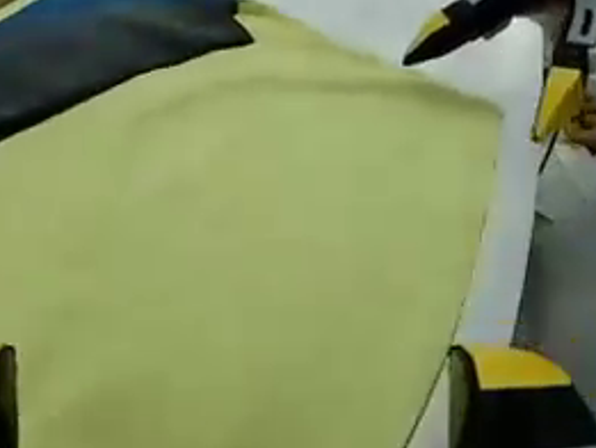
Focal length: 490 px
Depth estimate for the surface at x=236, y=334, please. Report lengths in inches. 7.0 in
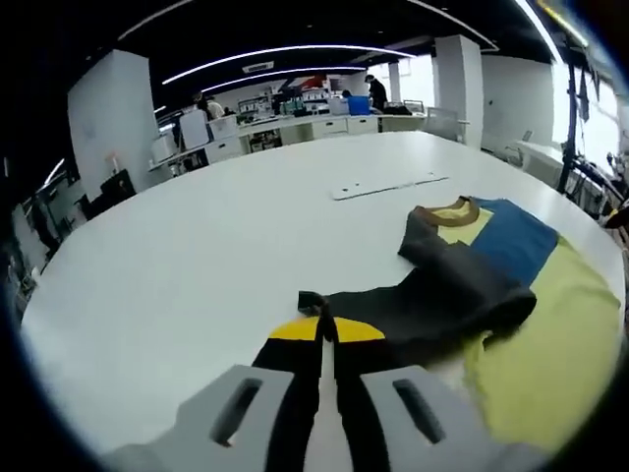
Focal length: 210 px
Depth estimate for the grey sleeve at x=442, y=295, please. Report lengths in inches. 6.5 in
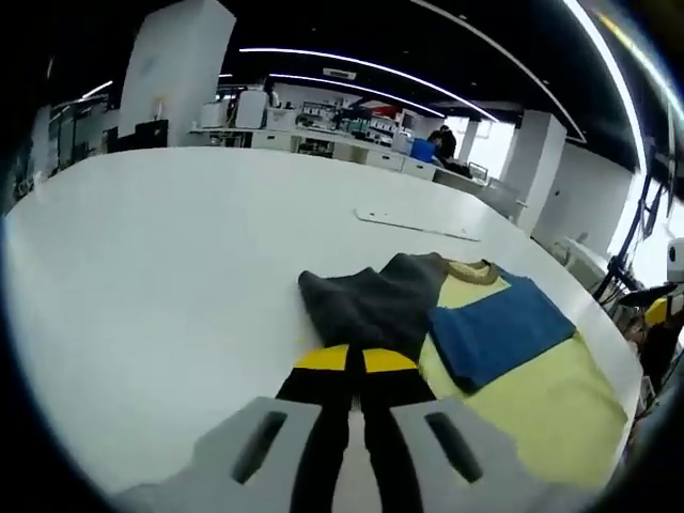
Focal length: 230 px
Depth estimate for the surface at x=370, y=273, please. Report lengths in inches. 9.4 in
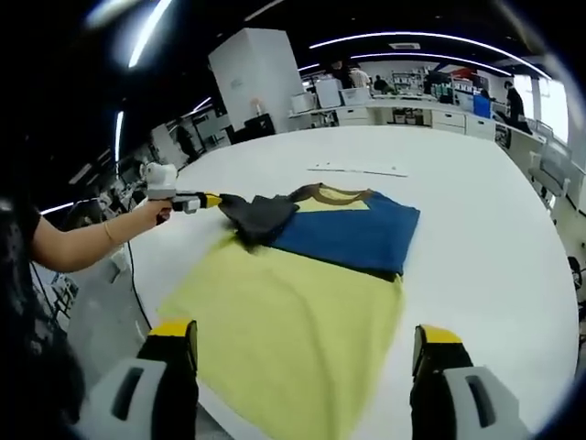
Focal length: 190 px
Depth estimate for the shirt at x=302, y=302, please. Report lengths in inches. 9.3 in
